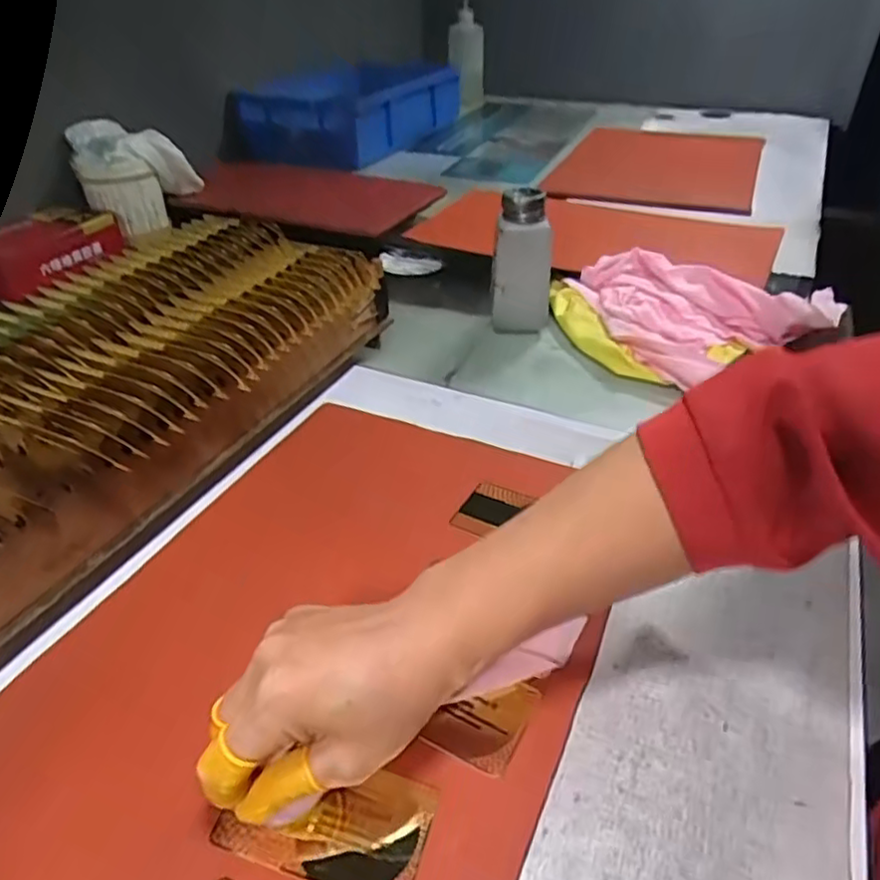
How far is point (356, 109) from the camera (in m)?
1.103
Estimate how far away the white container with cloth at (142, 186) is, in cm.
87.4
